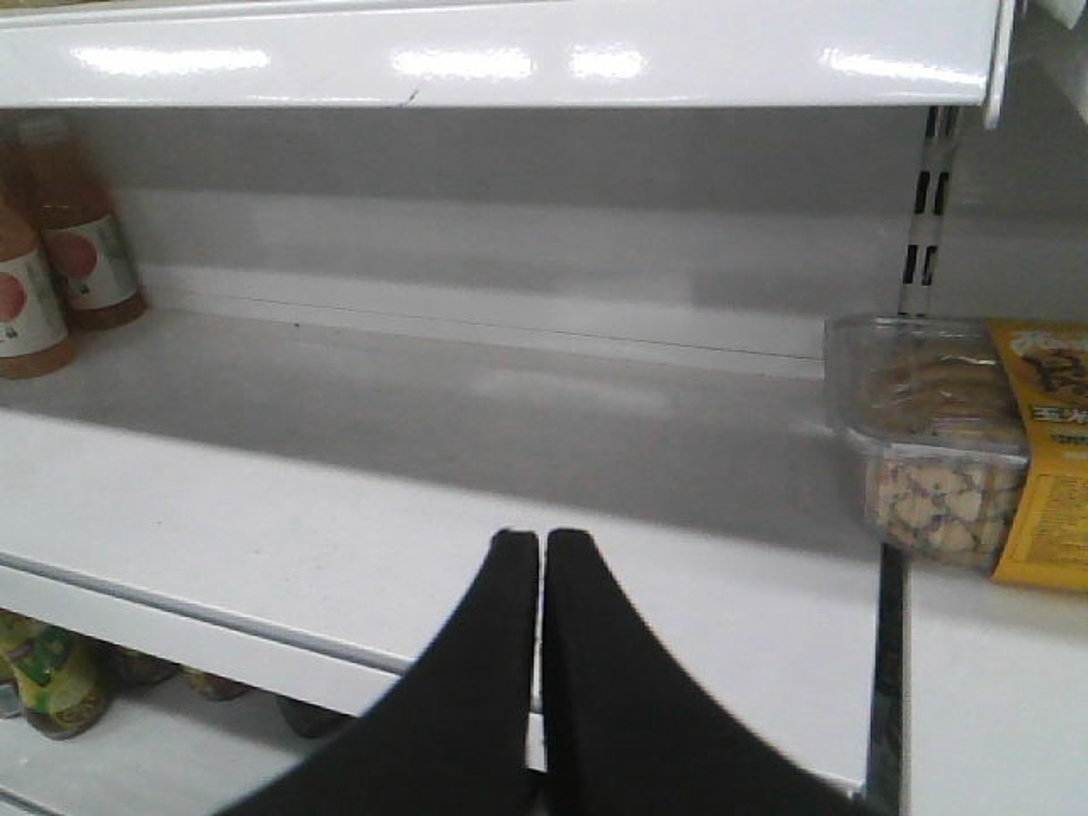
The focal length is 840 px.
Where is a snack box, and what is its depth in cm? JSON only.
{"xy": [954, 449], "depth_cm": 39.4}
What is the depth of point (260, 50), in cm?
27.3
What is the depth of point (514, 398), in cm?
65.1
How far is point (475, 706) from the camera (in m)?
0.074
